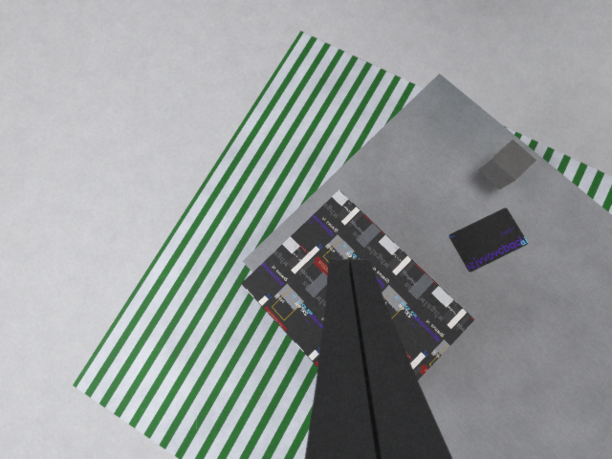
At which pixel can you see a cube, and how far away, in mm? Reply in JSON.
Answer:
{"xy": [507, 164], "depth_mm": 425}

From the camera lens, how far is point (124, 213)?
131.4cm

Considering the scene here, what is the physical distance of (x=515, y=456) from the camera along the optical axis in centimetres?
39.8

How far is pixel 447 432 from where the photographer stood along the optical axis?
406 mm

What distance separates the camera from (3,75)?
57.19 inches

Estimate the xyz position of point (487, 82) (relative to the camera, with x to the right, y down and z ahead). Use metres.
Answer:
(0.708, -0.574, 1.353)

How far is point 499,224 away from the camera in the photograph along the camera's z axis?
0.45 m

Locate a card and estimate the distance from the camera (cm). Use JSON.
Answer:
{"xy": [488, 239], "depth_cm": 44.6}

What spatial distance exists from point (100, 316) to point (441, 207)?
4.119 ft

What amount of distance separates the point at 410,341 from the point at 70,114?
5.279ft

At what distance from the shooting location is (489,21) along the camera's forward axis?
55.24 inches

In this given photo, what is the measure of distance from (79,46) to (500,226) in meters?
1.76

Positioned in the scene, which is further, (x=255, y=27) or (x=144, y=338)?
(x=255, y=27)

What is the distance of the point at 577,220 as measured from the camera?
1.464 ft

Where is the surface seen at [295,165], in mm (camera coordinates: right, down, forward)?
(-14, -88, 477)

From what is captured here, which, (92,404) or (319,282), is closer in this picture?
(319,282)

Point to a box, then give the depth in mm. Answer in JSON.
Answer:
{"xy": [399, 278], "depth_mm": 353}

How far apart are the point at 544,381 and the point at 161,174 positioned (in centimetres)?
131.3

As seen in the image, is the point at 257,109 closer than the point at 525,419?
No

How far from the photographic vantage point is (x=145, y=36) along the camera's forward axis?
57.42 inches
